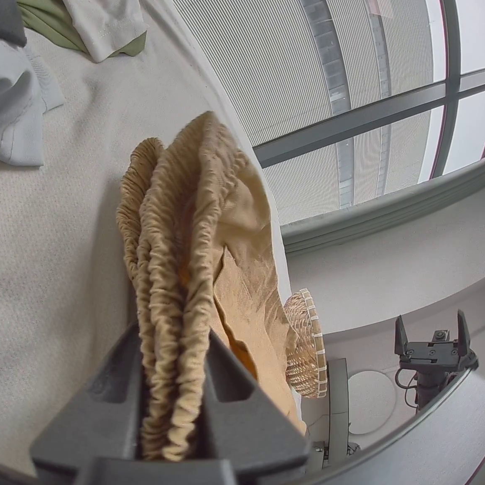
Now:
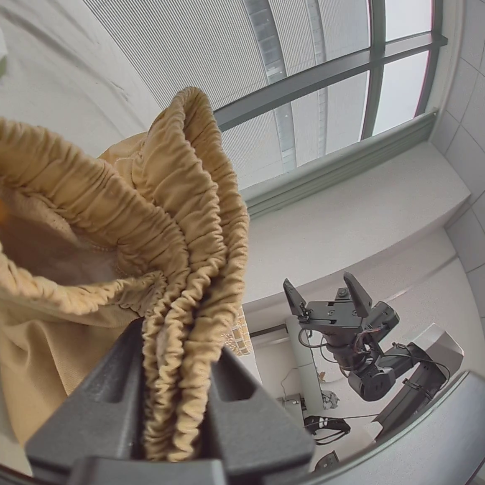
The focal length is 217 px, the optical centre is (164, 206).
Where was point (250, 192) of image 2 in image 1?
[309, 223]
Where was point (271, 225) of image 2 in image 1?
[331, 259]
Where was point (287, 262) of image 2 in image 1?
[341, 303]
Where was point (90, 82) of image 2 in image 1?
[203, 85]
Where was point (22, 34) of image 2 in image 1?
[148, 18]
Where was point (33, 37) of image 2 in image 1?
[157, 25]
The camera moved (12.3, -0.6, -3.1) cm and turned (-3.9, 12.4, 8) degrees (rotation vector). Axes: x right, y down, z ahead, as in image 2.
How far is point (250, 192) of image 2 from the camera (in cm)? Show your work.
Same point in image 1: (309, 223)
Lens distortion: too large to triangulate
Depth ~ 177.0 cm
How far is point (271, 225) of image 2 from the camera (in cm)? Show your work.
Same point in image 1: (331, 259)
Lens distortion: too large to triangulate
Depth ~ 192.0 cm
